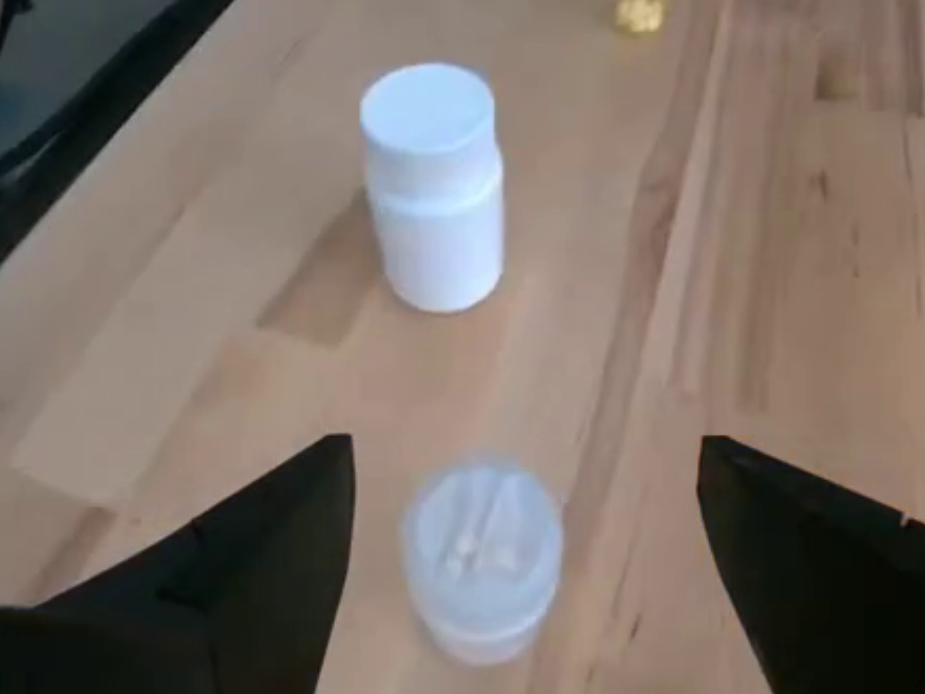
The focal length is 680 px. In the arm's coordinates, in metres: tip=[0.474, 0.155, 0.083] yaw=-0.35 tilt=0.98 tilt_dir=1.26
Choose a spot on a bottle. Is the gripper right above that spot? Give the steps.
Bottle: pixel (478, 558)
Spot straight below the gripper: (534, 519)
Gap right in the image ≈ -0.010 m
Gap up in the image ≈ -0.007 m
Image right, in the arm's axes = (cos(yaw), sin(yaw)) = (cos(-0.35), sin(-0.35)) = (0.939, -0.343)
Image up, in the arm's axes = (-sin(yaw), cos(yaw)) = (0.343, 0.939)
Move = gap right · image right + gap up · image up = -0.010 · (0.939, -0.343) + (-0.007) · (0.343, 0.939) = (-0.012, -0.003) m
New position = tip + move = (0.474, 0.155) + (-0.012, -0.003) = (0.462, 0.152) m
Length of the move = √((-0.012)² + (-0.003)²) = 0.012 m
Lined up (within 0.02 m)? 0.012 < 0.02, so yes
